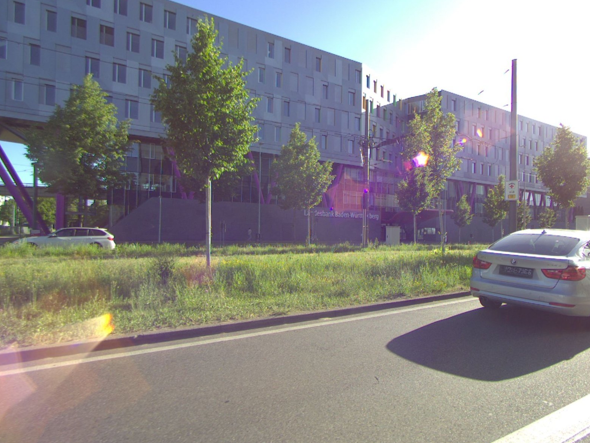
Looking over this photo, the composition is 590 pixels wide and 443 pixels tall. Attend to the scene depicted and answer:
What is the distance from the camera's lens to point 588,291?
5.52 meters

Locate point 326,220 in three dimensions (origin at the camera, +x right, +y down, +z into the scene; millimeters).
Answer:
(4719, -50, 56930)

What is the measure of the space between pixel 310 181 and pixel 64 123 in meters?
19.6

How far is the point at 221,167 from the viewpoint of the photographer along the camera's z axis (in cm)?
1006

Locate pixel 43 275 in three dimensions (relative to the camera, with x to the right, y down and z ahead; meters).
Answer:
(-5.34, 1.09, 7.83)

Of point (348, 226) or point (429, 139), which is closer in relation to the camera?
point (429, 139)

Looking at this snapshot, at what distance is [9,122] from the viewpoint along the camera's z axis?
3967cm

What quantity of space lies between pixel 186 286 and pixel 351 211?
5383cm

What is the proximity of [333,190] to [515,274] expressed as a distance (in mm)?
53360

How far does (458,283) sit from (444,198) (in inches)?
2881

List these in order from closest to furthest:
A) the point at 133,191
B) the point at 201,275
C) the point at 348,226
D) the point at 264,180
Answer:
the point at 201,275
the point at 133,191
the point at 264,180
the point at 348,226

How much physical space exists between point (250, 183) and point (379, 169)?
79.2 ft

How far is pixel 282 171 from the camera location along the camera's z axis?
3991 centimetres

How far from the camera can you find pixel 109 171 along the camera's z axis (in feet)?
101

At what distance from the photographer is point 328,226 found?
2251 inches

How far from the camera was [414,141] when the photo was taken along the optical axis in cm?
1515

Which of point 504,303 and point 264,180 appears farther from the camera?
point 264,180

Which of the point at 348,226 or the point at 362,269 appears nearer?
the point at 362,269

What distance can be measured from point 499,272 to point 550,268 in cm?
62

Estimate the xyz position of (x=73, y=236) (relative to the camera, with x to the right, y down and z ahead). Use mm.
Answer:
(-11407, 742, 18959)

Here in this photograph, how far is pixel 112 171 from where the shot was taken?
30725mm

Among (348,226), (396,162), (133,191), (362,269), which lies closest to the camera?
(362,269)

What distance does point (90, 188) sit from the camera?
27.7m
